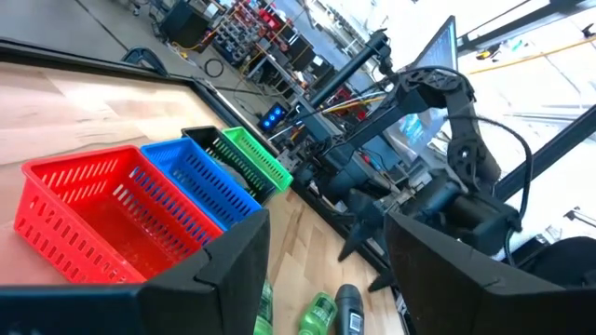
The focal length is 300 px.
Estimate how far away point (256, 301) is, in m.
0.09
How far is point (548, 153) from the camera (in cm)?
65.1
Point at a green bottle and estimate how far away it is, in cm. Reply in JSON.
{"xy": [321, 311], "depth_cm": 42.6}
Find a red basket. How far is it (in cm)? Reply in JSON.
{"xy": [108, 220], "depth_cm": 30.4}
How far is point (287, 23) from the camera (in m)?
4.04
